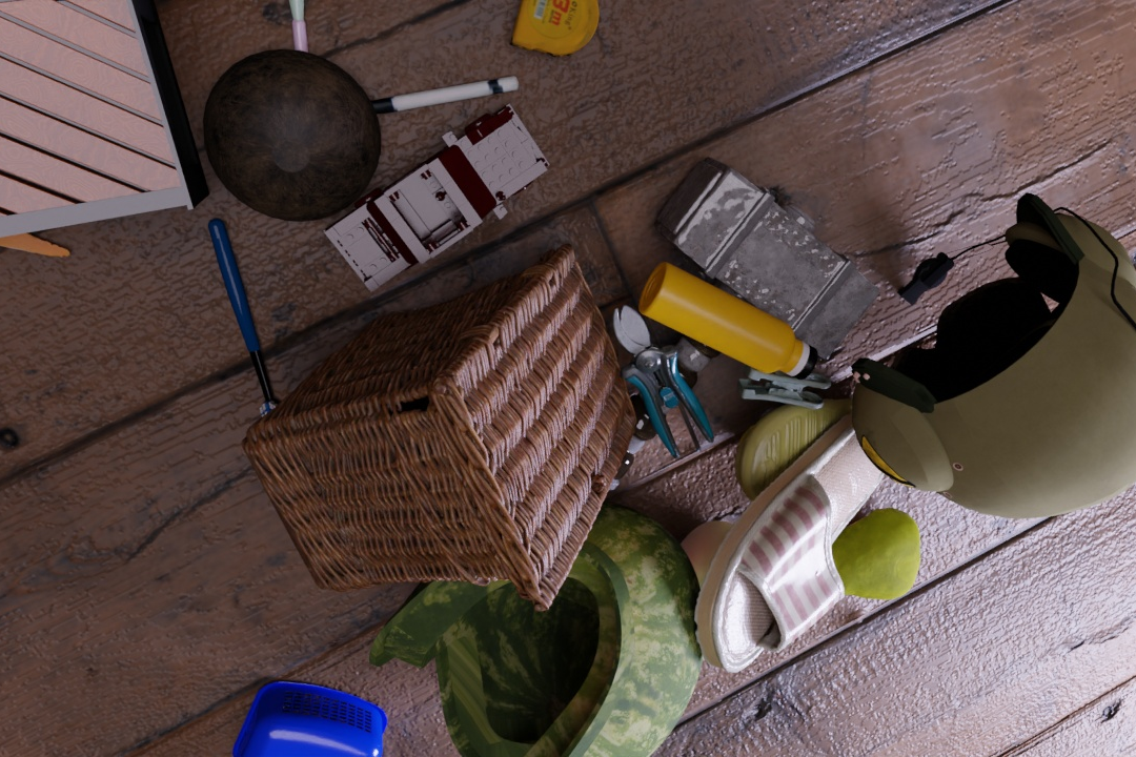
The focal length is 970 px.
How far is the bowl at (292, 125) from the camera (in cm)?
67.9
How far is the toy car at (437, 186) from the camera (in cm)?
72.4
